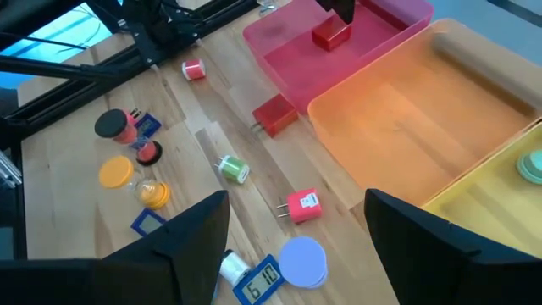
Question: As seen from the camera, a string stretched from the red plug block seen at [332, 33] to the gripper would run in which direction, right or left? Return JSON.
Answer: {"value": "left"}

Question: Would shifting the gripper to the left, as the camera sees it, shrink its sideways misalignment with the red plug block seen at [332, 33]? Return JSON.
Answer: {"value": "no"}

